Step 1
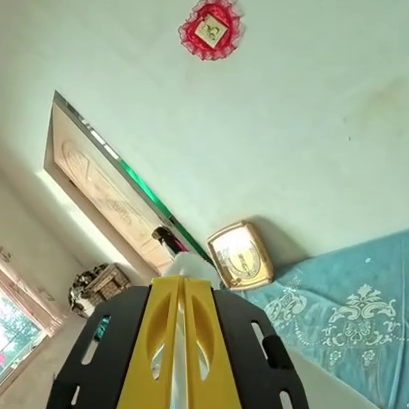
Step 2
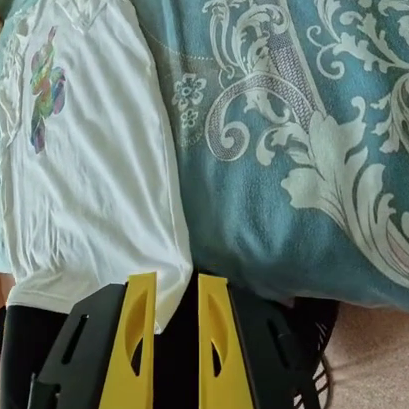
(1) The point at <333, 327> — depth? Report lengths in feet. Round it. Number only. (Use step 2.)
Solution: 2
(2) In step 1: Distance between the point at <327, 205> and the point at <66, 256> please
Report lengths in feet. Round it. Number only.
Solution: 11
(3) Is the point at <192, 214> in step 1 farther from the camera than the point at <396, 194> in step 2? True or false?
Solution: True
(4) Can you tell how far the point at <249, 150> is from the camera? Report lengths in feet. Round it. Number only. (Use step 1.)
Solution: 5
